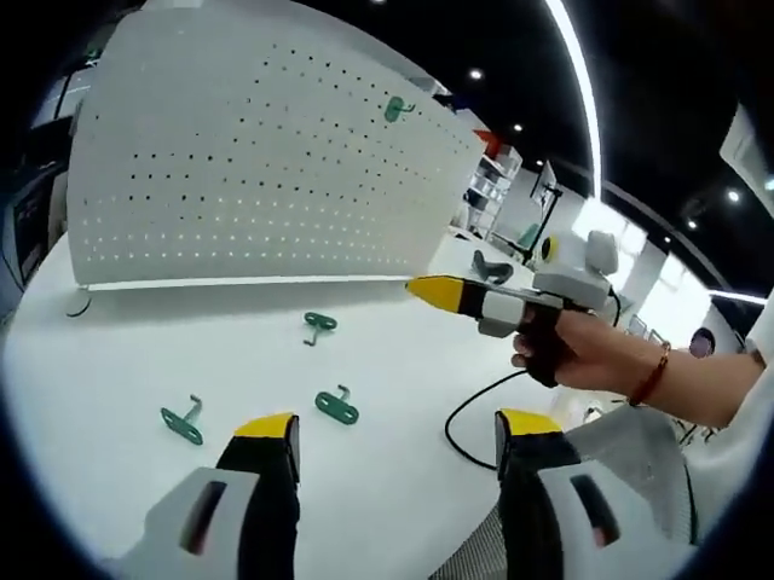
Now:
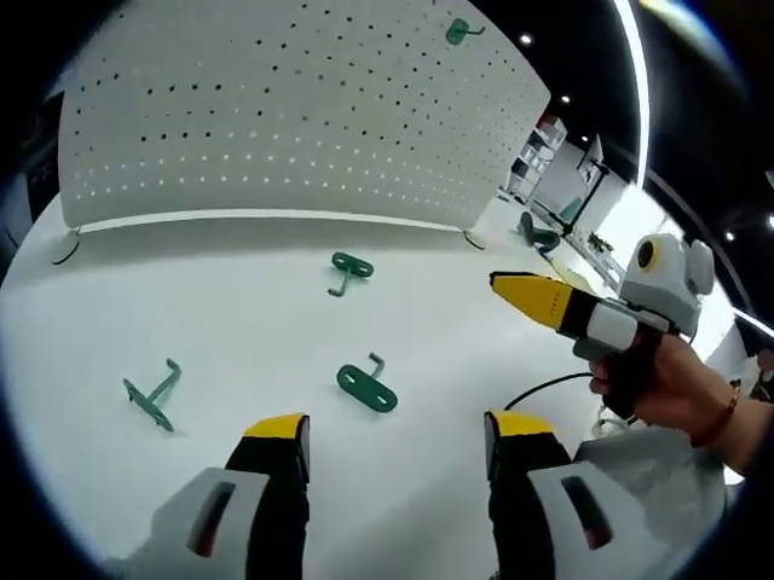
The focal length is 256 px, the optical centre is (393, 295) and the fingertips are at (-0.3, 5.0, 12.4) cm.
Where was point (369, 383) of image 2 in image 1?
[338, 404]
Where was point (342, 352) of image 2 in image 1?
[317, 384]
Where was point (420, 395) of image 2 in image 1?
[378, 412]
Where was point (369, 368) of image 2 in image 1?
[338, 394]
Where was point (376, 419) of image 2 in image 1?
[346, 430]
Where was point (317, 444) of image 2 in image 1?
[304, 448]
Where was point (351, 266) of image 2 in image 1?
[319, 322]
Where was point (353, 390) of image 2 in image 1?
[327, 410]
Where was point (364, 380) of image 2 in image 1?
[335, 402]
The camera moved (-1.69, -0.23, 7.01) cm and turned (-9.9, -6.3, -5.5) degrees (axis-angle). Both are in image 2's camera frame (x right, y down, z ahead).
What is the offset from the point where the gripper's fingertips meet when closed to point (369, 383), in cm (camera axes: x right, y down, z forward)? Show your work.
Same point in image 1: (338, 404)
Lens distortion: too large to triangulate
Depth: about 16.0 cm
Right of the camera: about -1.6 cm
Down from the camera: about 5.7 cm
Offset = (right, down, depth) - fingertips = (-1.6, 5.7, 16.0) - (-0.3, 5.0, 12.4) = (-1.3, 0.7, 3.6) cm
Between the fingers? no
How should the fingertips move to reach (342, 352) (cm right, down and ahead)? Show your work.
Same point in image 1: (317, 384)
Lens distortion: too large to triangulate
Depth: about 19.3 cm
Right of the camera = (x - centre x) * depth / focal length = (342 - 393) * 19.3 / 256 = -3.8 cm
Down from the camera = (y - centre y) * depth / focal length = (352 - 295) * 19.3 / 256 = 4.3 cm
Offset = (right, down, depth) - fingertips = (-3.8, 4.3, 19.3) - (-0.3, 5.0, 12.4) = (-3.5, -0.7, 6.9) cm
Between the fingers? no
